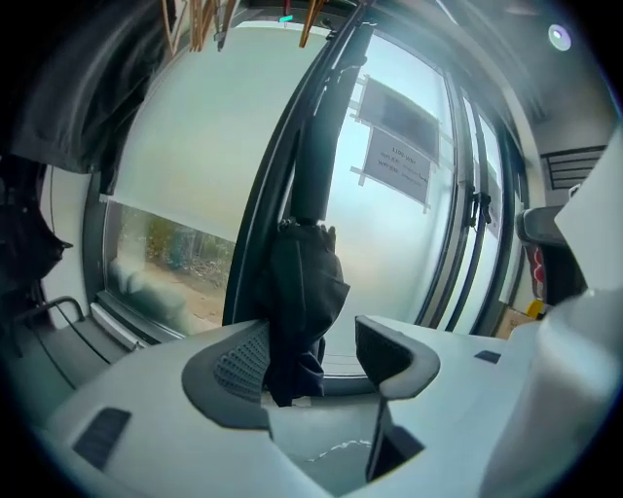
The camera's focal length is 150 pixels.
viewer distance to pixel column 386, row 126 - 43.0 centimeters
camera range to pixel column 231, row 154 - 37.5 centimeters
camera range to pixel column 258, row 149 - 38.2 centimeters
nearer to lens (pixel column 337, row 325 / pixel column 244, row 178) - pixel column 244, row 178
